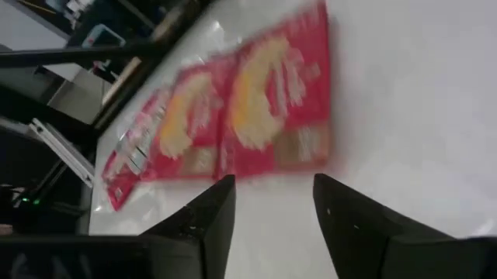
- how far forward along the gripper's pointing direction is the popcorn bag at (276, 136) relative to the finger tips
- 8.0 cm more.
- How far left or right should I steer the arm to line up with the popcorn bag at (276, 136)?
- My estimate is 1.0 cm right.
